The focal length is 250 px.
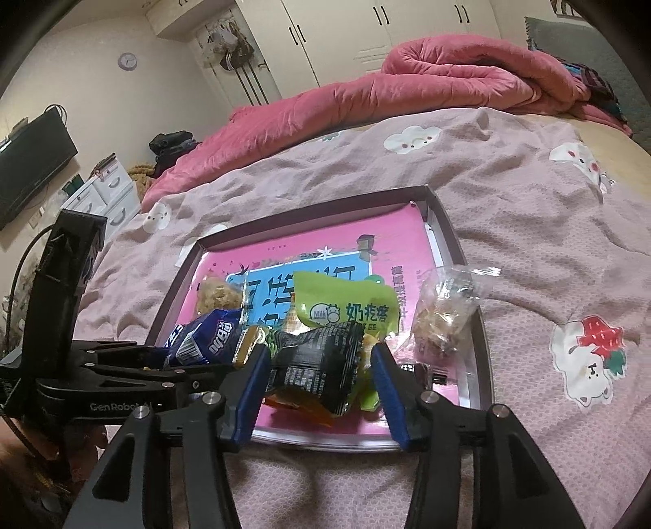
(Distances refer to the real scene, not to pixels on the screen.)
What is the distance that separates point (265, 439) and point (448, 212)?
0.25 m

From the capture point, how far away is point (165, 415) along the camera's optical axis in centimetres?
6.7

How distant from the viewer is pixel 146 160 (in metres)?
1.58

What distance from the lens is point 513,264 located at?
15.7 cm

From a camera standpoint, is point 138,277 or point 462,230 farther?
point 138,277

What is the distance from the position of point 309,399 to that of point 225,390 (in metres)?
0.06

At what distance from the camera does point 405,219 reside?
0.23 m

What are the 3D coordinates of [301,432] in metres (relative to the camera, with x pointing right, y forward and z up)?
(-0.014, 0.146, -0.099)

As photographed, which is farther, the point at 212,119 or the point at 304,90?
the point at 212,119

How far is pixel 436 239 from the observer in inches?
8.01

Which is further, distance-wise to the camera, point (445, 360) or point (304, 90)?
point (304, 90)

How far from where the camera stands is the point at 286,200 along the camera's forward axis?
0.34 metres

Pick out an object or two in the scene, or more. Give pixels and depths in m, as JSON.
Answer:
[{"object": "black pea packet", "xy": [315, 372], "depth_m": 0.120}, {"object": "tray", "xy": [448, 228], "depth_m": 0.186}]

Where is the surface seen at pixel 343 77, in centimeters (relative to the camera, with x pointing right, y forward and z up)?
(19.9, 176.5, 196.1)

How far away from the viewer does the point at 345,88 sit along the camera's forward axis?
49.7 centimetres

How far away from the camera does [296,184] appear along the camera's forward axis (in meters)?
0.35

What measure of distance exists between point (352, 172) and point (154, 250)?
0.39 m
